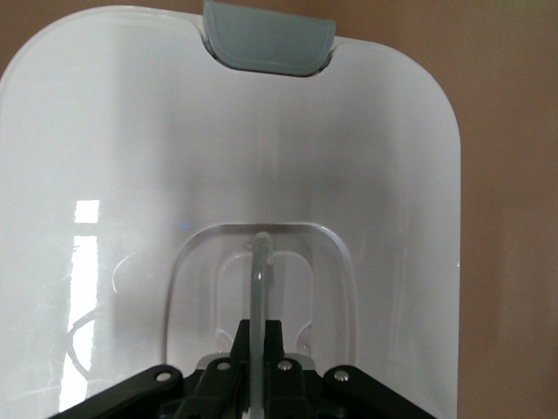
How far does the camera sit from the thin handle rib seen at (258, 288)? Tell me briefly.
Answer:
Estimated at 17.0 centimetres.
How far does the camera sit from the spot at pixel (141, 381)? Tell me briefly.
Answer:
Estimated at 10.7 centimetres.
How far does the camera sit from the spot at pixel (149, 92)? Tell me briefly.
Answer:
Estimated at 18.9 centimetres.
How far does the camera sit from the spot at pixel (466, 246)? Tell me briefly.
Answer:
Estimated at 38.7 centimetres.
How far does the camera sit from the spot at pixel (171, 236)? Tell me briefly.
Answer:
Estimated at 19.9 centimetres.
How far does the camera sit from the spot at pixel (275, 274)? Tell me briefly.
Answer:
Estimated at 20.9 centimetres.
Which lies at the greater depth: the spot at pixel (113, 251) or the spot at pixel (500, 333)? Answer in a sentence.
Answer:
The spot at pixel (500, 333) lies farther out.
